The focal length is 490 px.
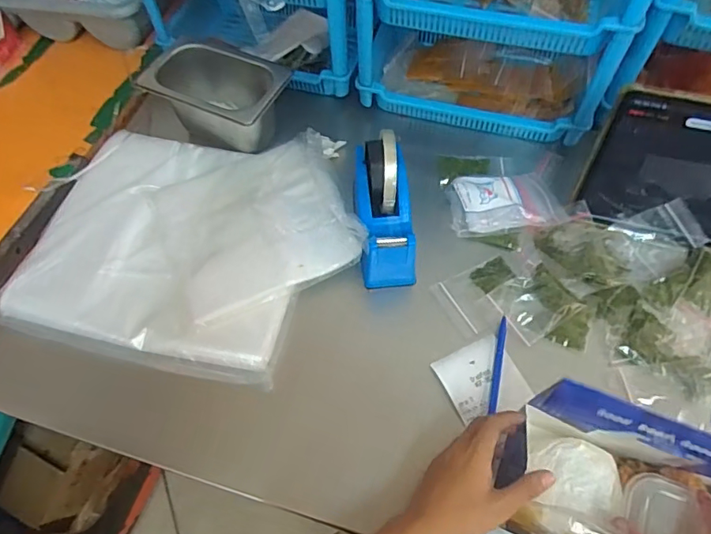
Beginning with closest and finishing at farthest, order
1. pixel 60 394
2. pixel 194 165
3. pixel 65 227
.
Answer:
1. pixel 60 394
2. pixel 65 227
3. pixel 194 165

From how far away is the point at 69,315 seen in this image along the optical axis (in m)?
0.525

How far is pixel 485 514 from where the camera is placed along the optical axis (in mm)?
381

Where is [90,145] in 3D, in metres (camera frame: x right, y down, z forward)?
(-0.370, -0.170, 0.681)

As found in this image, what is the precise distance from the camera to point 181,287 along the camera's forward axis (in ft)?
1.754

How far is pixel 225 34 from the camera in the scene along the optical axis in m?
0.777

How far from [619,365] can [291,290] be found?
34.9 centimetres

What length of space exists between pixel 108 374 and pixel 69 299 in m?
0.095

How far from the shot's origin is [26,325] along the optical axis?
1.689ft

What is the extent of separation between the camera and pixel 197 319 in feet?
1.673

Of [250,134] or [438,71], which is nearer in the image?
[250,134]

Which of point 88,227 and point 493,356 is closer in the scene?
point 493,356

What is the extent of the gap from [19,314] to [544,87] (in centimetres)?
70.9

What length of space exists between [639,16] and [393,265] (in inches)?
13.42

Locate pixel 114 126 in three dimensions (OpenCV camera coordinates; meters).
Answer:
(-0.345, -0.201, 0.700)

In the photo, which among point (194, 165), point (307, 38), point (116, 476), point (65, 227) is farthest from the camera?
point (116, 476)

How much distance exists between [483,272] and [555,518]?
0.846 feet

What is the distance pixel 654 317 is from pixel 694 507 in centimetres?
20.4

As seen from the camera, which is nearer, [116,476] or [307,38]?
[307,38]

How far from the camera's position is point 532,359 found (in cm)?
52.0

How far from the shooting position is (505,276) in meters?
0.563

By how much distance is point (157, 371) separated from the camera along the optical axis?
520mm

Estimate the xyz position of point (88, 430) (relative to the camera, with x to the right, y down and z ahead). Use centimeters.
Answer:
(-28.3, 17.3, 51.6)
